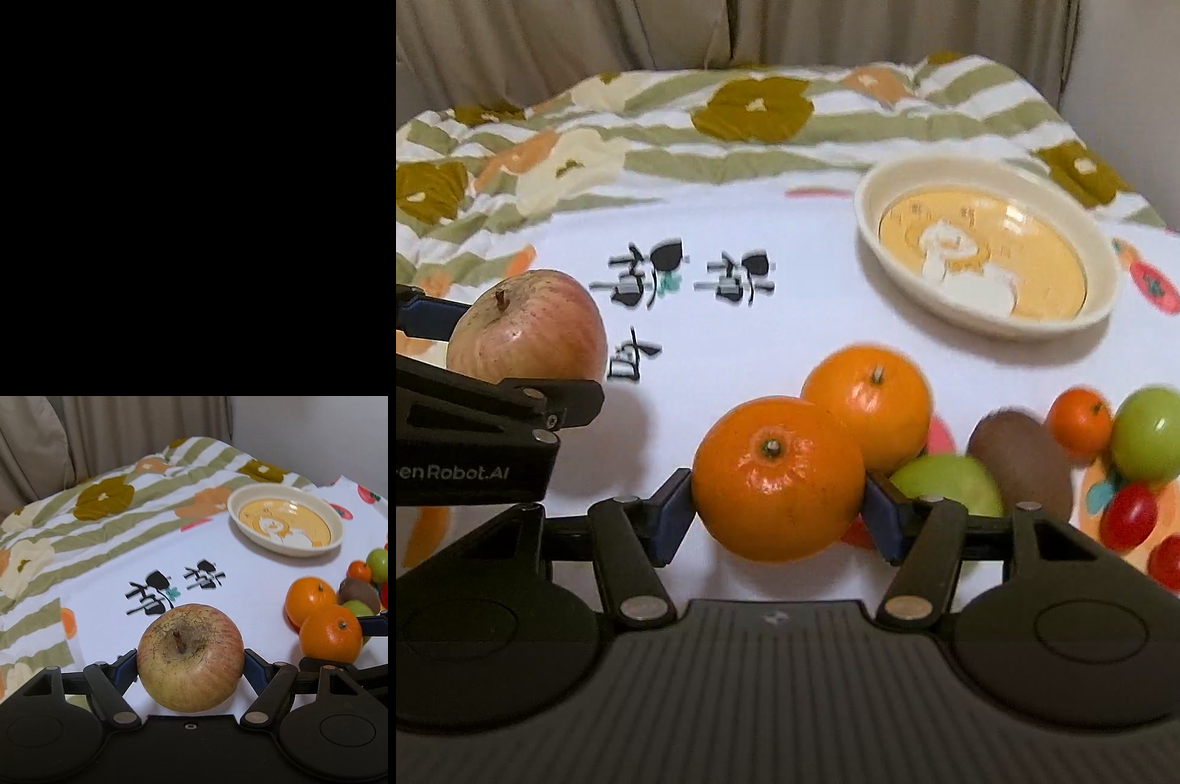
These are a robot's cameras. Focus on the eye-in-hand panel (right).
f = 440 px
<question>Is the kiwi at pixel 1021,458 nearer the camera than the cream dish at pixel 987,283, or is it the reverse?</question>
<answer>The kiwi</answer>
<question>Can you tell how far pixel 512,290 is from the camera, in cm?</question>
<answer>15.1 centimetres</answer>
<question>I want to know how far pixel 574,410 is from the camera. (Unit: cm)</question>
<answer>14.9 centimetres</answer>
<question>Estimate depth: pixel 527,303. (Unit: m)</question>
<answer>0.145 metres</answer>
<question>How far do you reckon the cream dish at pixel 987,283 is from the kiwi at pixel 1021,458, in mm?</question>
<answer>145 millimetres</answer>
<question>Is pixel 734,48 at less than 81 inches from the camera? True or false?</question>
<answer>True</answer>
